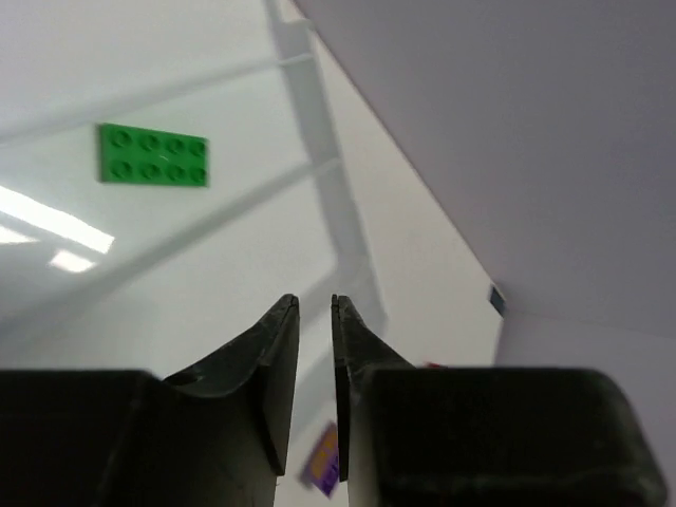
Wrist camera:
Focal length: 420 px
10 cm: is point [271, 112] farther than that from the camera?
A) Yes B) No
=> A)
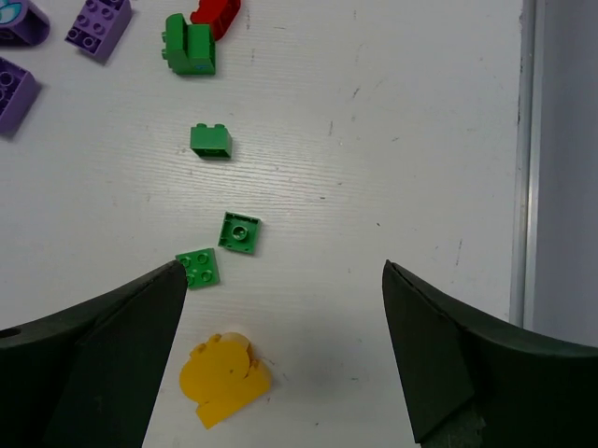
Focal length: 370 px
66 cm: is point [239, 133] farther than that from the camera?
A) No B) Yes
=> A)
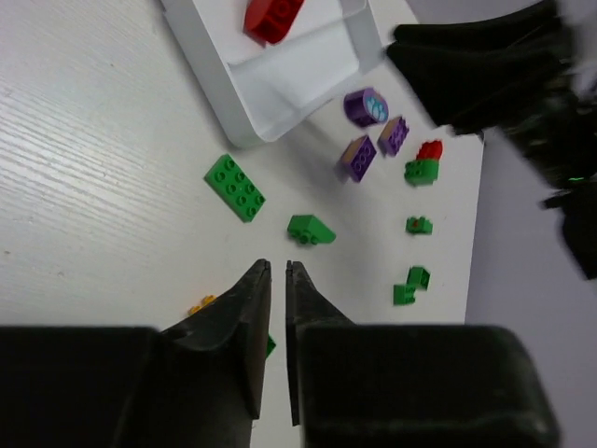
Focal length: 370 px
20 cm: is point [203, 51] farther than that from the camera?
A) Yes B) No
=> A)
